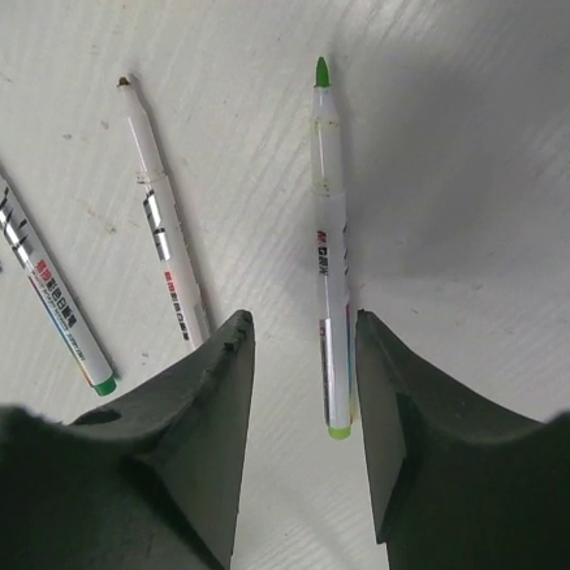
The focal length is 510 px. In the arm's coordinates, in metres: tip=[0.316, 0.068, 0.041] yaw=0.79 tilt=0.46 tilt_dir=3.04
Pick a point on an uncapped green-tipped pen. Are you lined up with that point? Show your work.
Uncapped green-tipped pen: pixel (333, 259)
Spot straight below the gripper: (321, 290)
Offset right in the image ~ 0.004 m
Offset up in the image ~ 0.011 m
Image right, in the arm's axes = (cos(yaw), sin(yaw)) = (cos(0.79), sin(0.79)) = (0.704, 0.710)
Image up, in the arm's axes = (-sin(yaw), cos(yaw)) = (-0.710, 0.704)
Move = offset right * image right + offset up * image up = 0.004 * (0.704, 0.710) + 0.011 * (-0.710, 0.704) = (-0.005, 0.011) m
Target = tip + move = (0.316, 0.068) + (-0.005, 0.011) = (0.311, 0.079) m
Distance to move = sqrt((-0.005)**2 + 0.011**2) = 0.012 m
Lined up (within 0.02 m)? 0.012 < 0.02, so yes
